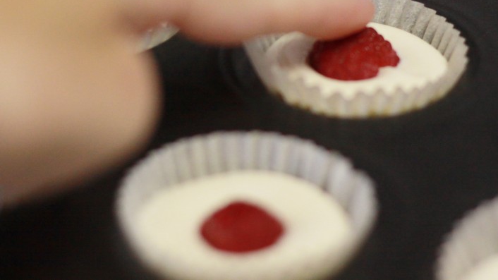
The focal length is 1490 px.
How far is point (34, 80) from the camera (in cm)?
23.8
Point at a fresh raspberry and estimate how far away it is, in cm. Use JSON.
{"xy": [353, 56], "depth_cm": 30.9}
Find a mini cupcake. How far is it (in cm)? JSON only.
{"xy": [380, 88], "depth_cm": 30.4}
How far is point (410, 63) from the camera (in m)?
0.323
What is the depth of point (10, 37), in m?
0.239
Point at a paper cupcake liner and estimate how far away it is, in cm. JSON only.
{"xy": [377, 98], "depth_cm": 30.5}
